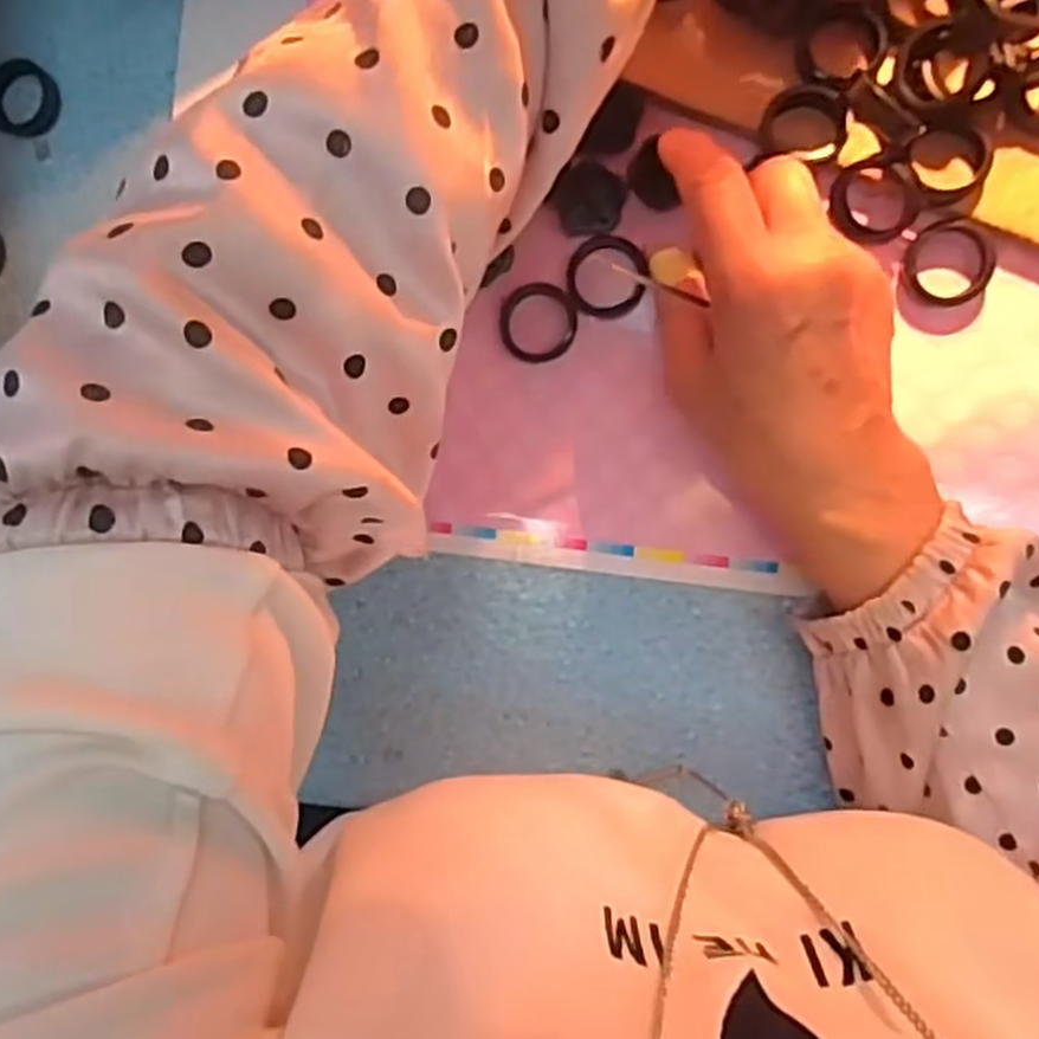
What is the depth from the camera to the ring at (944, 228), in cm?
36.9
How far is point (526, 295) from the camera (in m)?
0.399
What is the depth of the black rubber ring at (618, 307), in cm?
39.7
